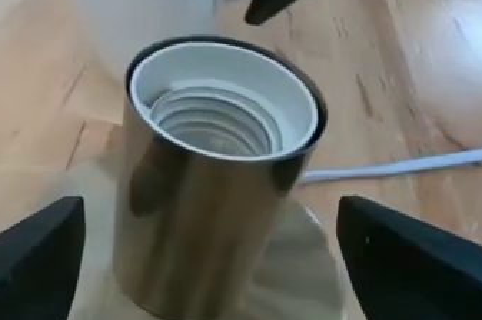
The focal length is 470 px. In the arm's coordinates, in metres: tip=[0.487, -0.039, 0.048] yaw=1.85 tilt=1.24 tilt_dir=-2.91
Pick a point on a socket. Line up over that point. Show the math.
Socket: pixel (212, 209)
Where the gripper would land: (215, 221)
Offset right in the picture ≈ -0.002 m
Offset up in the picture ≈ -0.003 m
Picture right, in the arm's axes = (cos(yaw), sin(yaw)) = (cos(1.85), sin(1.85)) = (-0.276, 0.961)
Picture up, in the arm's axes = (-sin(yaw), cos(yaw)) = (-0.961, -0.276)
Move = offset right × picture right + offset up × picture up = -0.002 × (-0.276, 0.961) + (-0.003) × (-0.961, -0.276) = (0.003, -0.001) m
Goal = tip + move = (0.487, -0.039) + (0.003, -0.001) = (0.490, -0.040) m
Length of the move = √(0.003² + (-0.001)²) = 0.003 m
Already lined up (within 0.02 m)? 0.003 < 0.02, so yes
